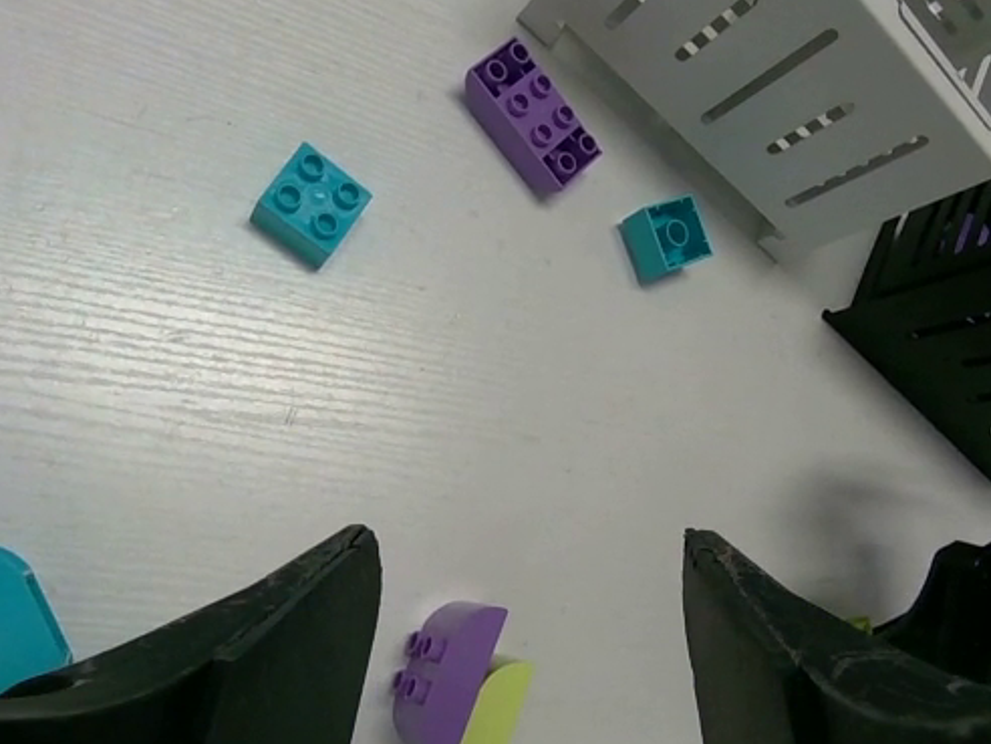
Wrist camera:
### Which direction would be a mistaken instruction for sliding from the cyan lego seen at (315, 202) over to the purple lego seen at (512, 95) in this image, right or left?
left

### If a flashlight at the purple lego seen at (512, 95) were aimed straight at the cyan lego seen at (315, 202), which way across the photo would its beam point, left or right?
left

